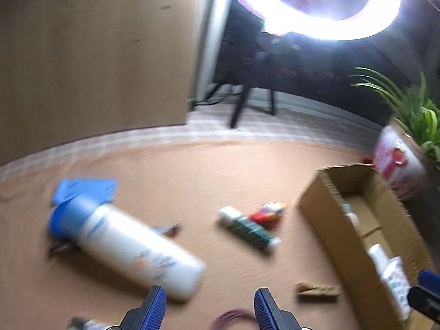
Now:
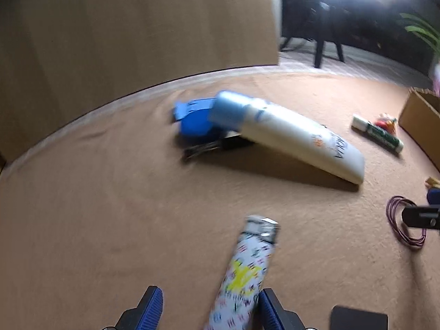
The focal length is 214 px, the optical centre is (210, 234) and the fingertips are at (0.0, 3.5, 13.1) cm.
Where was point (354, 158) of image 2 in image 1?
[181, 276]
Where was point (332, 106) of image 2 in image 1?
[215, 189]
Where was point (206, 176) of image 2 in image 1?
[60, 275]
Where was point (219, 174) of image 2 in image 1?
[69, 275]
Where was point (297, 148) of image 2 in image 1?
[119, 266]
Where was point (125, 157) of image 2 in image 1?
[16, 236]
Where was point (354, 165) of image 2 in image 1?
[178, 283]
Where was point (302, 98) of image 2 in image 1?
[182, 179]
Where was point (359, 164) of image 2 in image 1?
[185, 281]
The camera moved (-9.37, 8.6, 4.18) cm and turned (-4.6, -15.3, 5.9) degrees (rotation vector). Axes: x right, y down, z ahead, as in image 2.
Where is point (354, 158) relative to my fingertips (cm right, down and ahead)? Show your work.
Same point in image 1: (181, 276)
Lens distortion: too large to triangulate
Depth ≈ 14.2 cm
Right of the camera ≈ 12.2 cm
Down from the camera ≈ -6.3 cm
Offset = (right, down, depth) − fingertips = (12.2, -6.3, 14.2) − (0.0, 3.5, 13.1) = (12.2, -9.8, 1.1) cm
Would the fingertips close on that exact spot? no
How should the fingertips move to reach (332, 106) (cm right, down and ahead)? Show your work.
Same point in image 1: (215, 189)
Lens distortion: too large to triangulate
Depth ≈ 20.4 cm
Right of the camera ≈ 15.7 cm
Down from the camera ≈ -16.4 cm
Offset = (right, down, depth) − fingertips = (15.7, -16.4, 20.4) − (0.0, 3.5, 13.1) = (15.7, -19.9, 7.3) cm
Would the fingertips close on that exact spot? no
